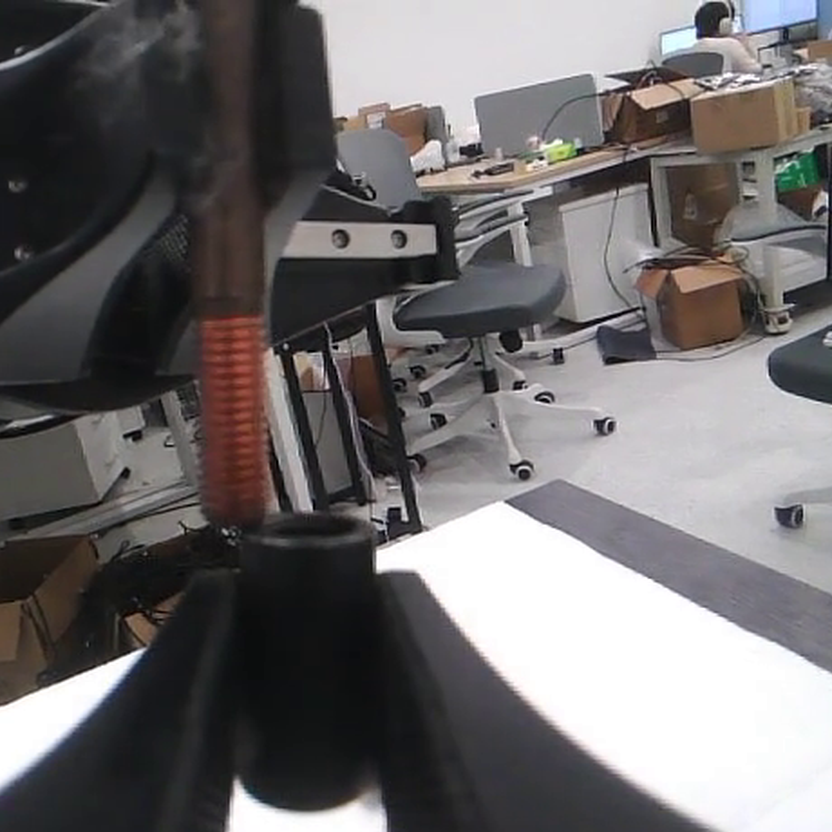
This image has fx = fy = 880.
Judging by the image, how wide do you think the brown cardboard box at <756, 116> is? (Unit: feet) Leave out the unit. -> 0.7
